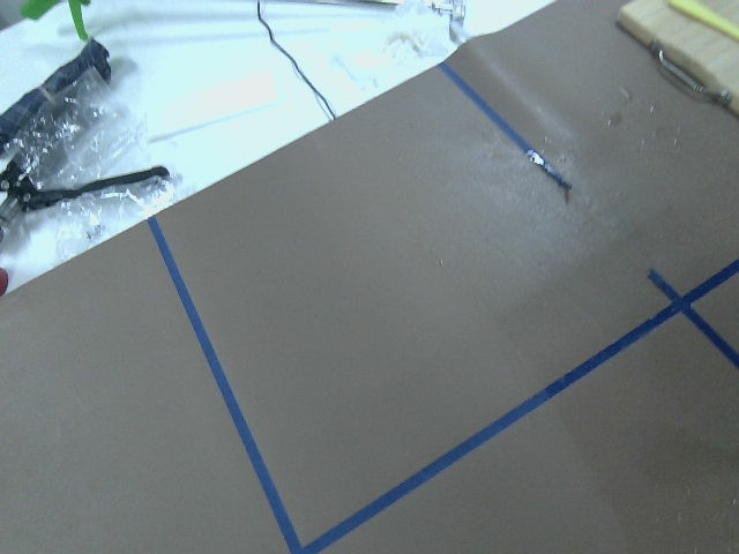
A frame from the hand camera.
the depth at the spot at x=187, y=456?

About 48.4 cm

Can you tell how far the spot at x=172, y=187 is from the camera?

About 77.3 cm

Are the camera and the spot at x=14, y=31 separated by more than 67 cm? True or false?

True

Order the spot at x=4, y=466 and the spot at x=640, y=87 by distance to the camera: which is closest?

The spot at x=4, y=466

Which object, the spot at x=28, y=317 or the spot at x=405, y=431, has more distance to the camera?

The spot at x=28, y=317

